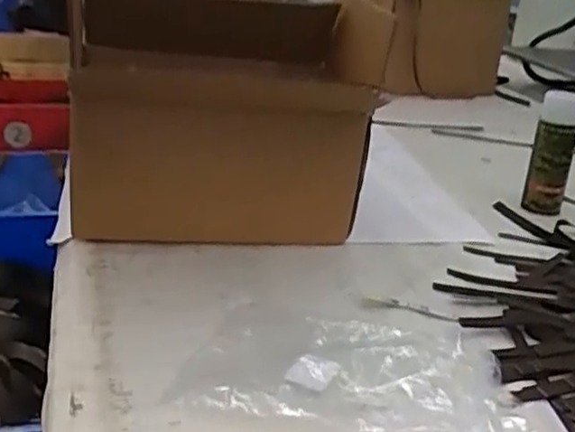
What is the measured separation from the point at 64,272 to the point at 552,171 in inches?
28.19

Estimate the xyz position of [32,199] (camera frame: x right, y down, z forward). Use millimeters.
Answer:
(-869, -57, 2432)

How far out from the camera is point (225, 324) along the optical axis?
75.6 cm

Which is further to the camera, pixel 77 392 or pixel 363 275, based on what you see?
pixel 363 275

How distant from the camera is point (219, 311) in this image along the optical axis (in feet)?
2.55

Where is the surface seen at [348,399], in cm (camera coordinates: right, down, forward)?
(5.6, 16.5, 63.7)

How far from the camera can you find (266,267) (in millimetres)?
874

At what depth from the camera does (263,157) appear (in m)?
1.39

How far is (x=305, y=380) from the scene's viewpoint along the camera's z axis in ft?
2.15

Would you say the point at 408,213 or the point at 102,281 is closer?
the point at 102,281

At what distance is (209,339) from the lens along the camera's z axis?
2.401 feet

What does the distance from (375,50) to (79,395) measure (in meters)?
0.66

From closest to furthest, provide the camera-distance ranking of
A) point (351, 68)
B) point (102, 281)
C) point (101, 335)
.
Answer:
point (101, 335), point (102, 281), point (351, 68)

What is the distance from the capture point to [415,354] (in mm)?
695

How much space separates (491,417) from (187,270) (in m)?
0.40

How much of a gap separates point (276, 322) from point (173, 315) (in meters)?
0.11

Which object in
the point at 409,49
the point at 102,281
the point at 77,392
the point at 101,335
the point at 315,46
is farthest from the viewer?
the point at 409,49

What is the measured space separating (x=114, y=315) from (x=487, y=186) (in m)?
0.81

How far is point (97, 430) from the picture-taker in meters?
0.60

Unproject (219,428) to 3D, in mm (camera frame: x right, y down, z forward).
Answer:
(-58, 181, 604)

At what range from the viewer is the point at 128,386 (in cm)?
65.9

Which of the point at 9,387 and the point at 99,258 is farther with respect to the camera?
the point at 9,387

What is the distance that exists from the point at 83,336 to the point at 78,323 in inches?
0.98
